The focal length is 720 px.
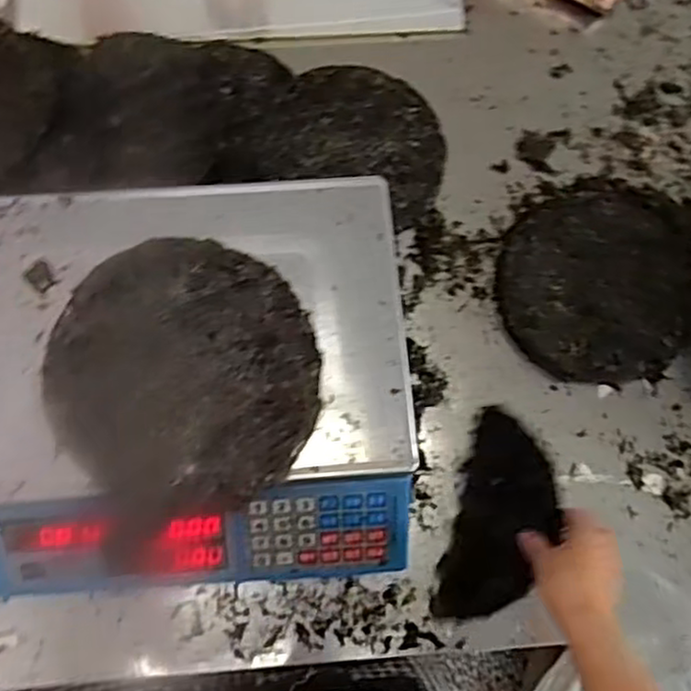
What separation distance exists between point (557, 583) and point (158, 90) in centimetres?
59.2

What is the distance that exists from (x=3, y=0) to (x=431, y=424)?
0.683 m

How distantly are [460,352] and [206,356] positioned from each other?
0.316m

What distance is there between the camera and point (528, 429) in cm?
72.8

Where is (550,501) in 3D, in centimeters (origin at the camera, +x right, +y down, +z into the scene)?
(18.8, 14.2, 68.4)

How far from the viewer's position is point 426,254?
768 millimetres

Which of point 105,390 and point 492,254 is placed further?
point 492,254

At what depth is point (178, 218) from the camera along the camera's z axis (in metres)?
0.547

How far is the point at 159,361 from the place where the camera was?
506mm

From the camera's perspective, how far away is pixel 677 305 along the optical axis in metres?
0.756

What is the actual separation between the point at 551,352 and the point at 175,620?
43.6cm

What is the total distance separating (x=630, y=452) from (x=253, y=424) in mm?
424

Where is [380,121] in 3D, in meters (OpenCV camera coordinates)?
(0.039, -0.245, 0.780)

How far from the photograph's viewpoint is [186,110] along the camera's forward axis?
0.733m

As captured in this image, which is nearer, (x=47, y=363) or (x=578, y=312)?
(x=47, y=363)

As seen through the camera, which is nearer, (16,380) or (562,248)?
(16,380)

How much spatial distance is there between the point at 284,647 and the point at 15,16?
0.728 meters

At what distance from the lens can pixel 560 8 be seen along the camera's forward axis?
86.8 centimetres

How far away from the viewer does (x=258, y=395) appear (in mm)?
508

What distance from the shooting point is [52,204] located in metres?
0.546

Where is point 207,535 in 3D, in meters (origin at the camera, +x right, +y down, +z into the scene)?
(-0.106, 0.144, 0.558)
